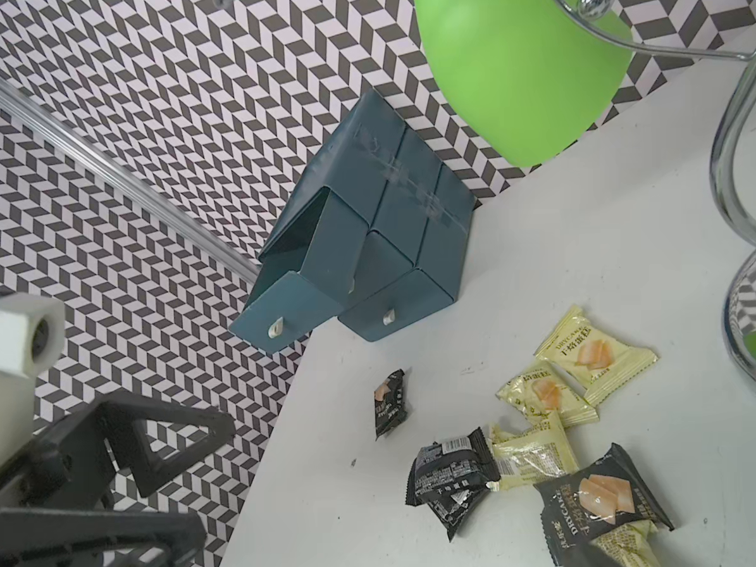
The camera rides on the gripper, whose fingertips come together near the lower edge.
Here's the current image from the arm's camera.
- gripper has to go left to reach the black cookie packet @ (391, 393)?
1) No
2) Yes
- 1
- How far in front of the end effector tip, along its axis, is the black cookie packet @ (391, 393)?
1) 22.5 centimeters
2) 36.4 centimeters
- 2
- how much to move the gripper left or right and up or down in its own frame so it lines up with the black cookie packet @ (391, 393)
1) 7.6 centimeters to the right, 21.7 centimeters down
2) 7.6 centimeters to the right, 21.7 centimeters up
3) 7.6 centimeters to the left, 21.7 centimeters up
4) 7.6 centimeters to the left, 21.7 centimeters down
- 1
